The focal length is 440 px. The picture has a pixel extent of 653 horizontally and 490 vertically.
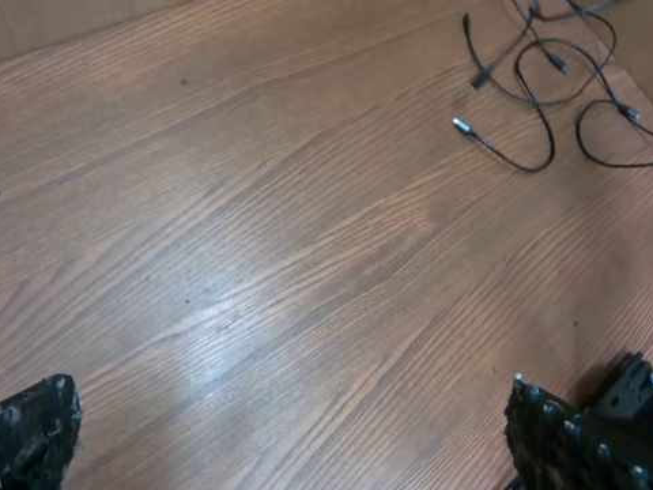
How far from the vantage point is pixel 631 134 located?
78.4cm

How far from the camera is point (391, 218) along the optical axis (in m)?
0.591

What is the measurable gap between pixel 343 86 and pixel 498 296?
36.0 centimetres

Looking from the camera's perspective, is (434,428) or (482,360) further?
(482,360)

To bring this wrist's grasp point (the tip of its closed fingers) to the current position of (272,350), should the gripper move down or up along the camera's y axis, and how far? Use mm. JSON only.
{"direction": "down", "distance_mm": 84}

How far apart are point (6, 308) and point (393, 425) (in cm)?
43.1

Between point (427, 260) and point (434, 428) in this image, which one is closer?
point (434, 428)

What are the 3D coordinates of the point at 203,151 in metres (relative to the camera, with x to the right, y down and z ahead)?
(-0.153, -0.115, 0.539)

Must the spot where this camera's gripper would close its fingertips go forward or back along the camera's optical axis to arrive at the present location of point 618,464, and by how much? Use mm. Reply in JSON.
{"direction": "back", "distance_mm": 27}

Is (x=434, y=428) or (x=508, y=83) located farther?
(x=508, y=83)

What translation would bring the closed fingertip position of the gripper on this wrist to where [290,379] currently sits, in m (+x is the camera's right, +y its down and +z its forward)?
(-0.034, 0.114, 0.393)

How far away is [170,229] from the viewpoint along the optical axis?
0.499 m

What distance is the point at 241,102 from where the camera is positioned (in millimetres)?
577

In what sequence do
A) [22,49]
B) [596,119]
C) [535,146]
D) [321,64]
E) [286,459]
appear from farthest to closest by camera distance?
[596,119] > [535,146] > [321,64] > [22,49] > [286,459]

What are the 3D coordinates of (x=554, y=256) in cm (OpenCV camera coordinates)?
(32.6, 1.7, 65.2)

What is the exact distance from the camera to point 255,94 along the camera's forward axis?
1.925 feet

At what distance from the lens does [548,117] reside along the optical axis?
737 millimetres

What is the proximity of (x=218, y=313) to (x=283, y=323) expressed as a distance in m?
0.075

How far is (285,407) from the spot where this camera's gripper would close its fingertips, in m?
0.410

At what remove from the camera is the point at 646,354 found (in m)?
0.649

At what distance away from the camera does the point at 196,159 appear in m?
0.534

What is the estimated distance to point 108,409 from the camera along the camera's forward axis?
425 millimetres

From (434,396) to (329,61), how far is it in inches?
18.70

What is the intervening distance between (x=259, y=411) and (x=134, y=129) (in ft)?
1.179

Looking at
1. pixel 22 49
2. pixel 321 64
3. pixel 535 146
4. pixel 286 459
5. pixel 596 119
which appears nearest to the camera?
pixel 286 459

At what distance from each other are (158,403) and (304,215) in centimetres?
26.9

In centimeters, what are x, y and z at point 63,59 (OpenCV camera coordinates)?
(-32.3, -22.8, 52.1)
